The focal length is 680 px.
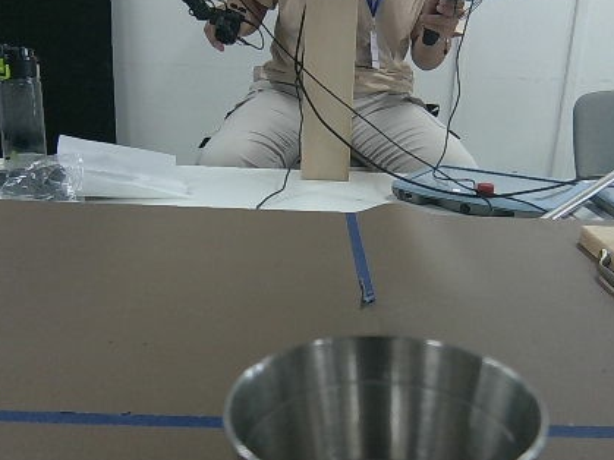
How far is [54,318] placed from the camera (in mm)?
451

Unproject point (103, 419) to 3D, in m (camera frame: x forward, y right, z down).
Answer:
(0.339, -0.101, 0.095)

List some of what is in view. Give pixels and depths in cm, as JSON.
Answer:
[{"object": "person", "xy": [397, 40], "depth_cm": 171.3}]

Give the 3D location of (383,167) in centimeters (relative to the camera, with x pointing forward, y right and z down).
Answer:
(160.1, 17.9, -14.6)

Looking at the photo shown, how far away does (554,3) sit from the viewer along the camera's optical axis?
2.53 m

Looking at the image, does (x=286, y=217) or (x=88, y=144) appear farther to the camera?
(x=88, y=144)

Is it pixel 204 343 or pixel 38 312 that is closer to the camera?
pixel 204 343

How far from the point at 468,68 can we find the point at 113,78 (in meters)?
1.30

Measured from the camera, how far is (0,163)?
125.3 cm

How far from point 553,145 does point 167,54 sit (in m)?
1.52

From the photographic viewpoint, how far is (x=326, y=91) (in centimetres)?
128.1

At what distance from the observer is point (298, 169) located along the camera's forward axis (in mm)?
1492

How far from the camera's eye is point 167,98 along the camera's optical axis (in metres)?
2.57

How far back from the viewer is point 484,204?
1092 mm

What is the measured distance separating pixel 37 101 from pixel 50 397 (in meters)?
0.90

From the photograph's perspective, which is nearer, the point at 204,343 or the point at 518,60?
the point at 204,343

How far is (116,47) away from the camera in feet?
8.21

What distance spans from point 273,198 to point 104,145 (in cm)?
29.3
